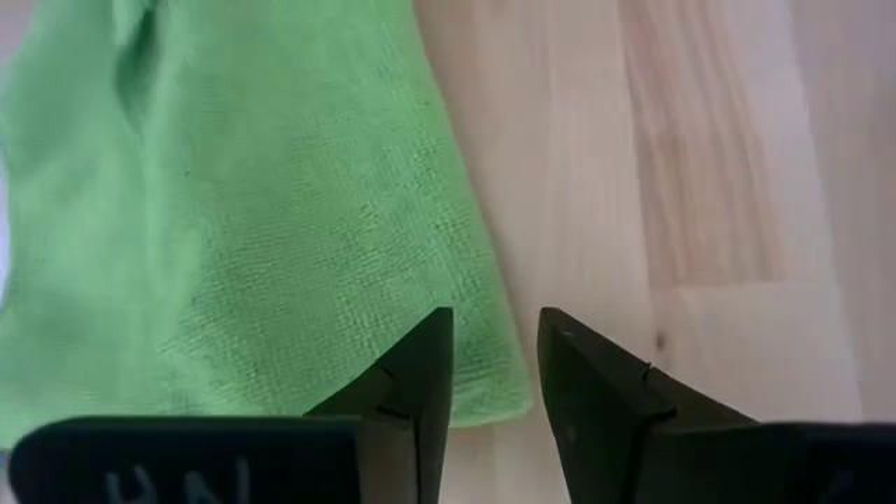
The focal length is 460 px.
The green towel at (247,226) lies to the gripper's left.
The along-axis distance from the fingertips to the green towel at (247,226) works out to 43 mm.
